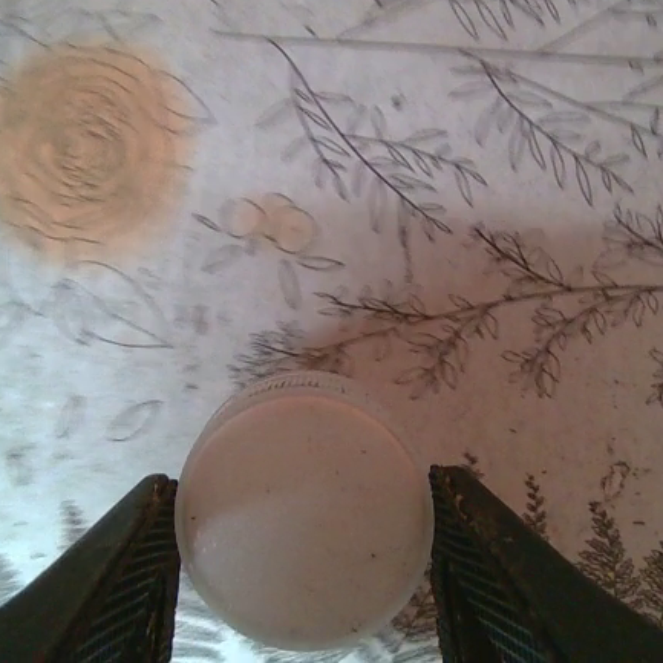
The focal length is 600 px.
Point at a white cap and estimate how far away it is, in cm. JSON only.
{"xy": [305, 532], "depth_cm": 8.7}
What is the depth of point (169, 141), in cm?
12.2
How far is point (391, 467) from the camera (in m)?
0.088
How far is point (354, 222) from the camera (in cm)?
11.9
